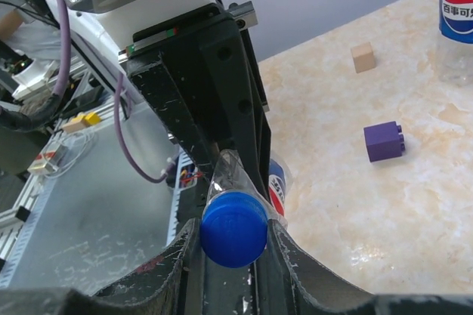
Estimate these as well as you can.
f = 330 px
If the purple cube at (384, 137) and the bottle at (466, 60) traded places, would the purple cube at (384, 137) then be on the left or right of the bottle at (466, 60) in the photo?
right
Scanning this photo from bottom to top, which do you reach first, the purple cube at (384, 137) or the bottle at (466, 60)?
the purple cube
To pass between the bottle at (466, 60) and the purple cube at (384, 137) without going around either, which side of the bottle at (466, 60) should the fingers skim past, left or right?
left
